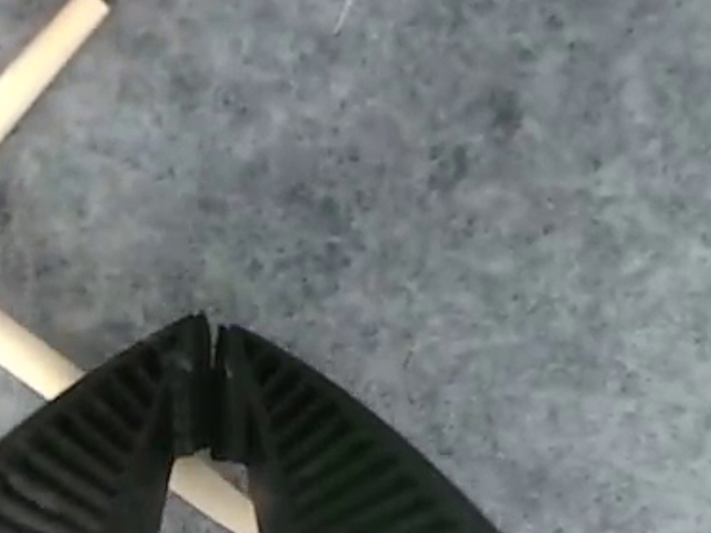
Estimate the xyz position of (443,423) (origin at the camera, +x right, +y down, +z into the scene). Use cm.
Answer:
(1.3, 2.4, 13.9)

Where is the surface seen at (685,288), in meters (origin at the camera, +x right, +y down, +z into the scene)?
(0.050, 0.003, 0.141)

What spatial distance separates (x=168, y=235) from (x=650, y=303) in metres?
0.07

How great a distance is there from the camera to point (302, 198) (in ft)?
0.41

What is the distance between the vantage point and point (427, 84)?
0.12 metres

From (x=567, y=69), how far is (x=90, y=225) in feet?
0.24

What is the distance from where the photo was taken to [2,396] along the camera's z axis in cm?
12.3

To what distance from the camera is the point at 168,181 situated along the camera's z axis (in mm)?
120

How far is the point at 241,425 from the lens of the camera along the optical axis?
11.1 centimetres

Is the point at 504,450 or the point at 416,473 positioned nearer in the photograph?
the point at 416,473

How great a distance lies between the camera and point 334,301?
0.426 feet

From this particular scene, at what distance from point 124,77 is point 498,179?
5.6 centimetres

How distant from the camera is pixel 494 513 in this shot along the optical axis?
0.14 metres

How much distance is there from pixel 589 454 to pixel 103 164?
0.290 feet

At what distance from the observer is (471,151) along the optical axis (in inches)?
5.04

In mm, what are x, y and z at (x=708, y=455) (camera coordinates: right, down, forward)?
(56, 30, 150)

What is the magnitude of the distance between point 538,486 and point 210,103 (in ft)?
0.26

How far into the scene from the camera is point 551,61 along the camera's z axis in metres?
0.13

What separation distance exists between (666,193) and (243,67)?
66mm

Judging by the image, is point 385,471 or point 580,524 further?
point 580,524
